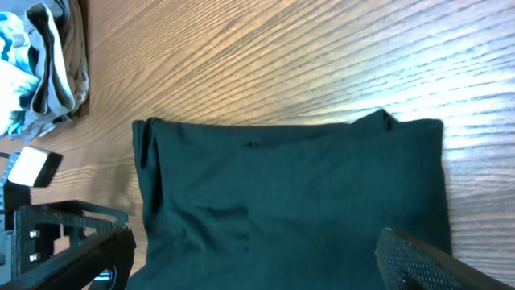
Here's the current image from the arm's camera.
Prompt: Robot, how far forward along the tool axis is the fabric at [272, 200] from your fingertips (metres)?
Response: 0.118m

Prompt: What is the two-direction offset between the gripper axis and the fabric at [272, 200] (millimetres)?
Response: right 15mm, down 70mm

